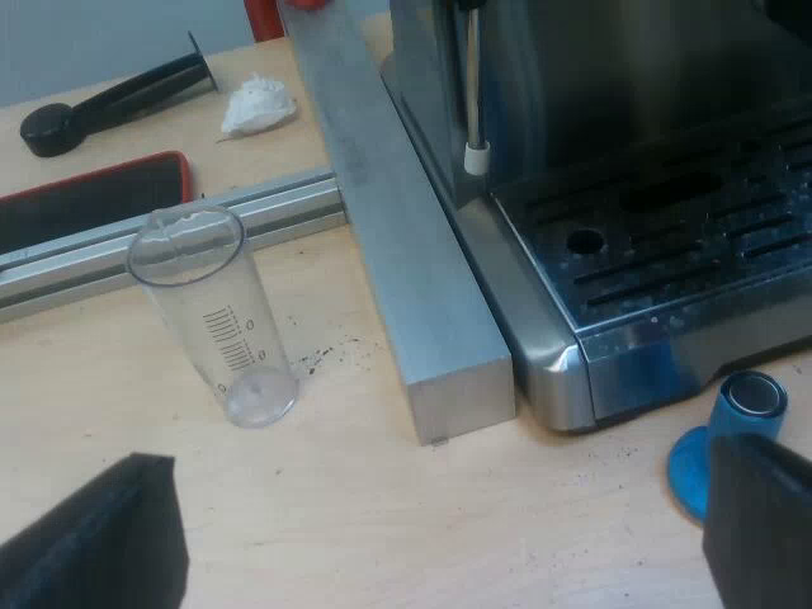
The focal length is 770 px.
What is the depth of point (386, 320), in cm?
38.4
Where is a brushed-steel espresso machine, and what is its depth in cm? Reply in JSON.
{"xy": [613, 146], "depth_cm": 43.3}
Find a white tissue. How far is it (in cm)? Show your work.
Location: (260, 102)
Edge pixels: (224, 121), (284, 88)
Size in the image = √((284 - 224)² + (121 - 88)²) = 68 px
Physical size ≈ 5.4 cm
Depth = focal length · physical size / size in the image = 770 · 5.4 / 68 = 61.1 cm
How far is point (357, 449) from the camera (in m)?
0.396
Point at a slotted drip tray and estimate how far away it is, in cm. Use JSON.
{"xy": [666, 225], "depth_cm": 39.3}
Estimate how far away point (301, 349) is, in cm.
44.8
